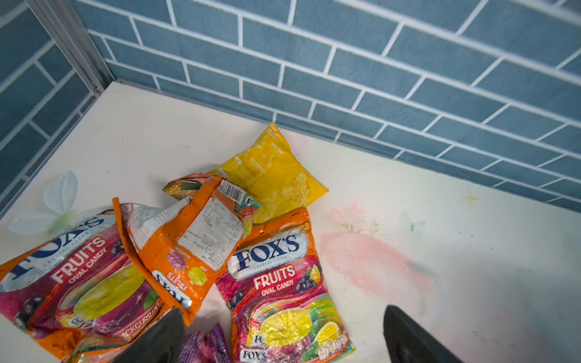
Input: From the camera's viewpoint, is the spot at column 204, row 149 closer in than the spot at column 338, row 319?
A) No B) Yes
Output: A
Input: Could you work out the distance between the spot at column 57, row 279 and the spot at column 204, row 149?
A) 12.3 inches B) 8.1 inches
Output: B
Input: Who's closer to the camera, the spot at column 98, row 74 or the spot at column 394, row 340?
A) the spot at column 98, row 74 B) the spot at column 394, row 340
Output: B
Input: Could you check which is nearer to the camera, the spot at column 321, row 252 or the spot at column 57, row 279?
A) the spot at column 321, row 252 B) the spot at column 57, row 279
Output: B
